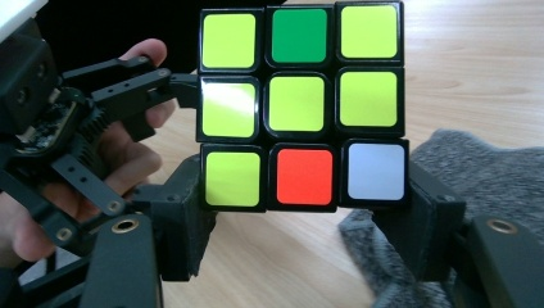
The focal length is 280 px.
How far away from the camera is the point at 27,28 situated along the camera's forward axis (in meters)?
0.13

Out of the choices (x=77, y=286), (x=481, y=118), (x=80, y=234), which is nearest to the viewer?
(x=77, y=286)

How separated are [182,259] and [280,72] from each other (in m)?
0.06

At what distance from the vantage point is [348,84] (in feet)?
0.25

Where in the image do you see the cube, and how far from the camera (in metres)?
(302, 105), 0.077 metres

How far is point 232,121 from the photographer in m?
0.08

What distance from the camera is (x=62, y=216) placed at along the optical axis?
129 mm

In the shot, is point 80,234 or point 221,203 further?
point 80,234

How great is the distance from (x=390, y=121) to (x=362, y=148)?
0.41 inches

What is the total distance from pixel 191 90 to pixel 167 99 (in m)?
0.02

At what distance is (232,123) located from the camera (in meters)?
0.08

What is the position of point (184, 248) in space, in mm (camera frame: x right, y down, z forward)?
(-22, 24, 70)

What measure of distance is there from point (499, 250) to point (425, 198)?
1.8 cm

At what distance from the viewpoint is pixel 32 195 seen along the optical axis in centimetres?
13.1

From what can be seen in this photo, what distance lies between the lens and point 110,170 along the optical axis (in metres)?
0.20

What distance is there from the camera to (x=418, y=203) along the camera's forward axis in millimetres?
73

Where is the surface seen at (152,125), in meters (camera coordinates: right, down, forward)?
(-0.082, -0.020, 0.192)

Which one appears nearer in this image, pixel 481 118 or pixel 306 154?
pixel 306 154
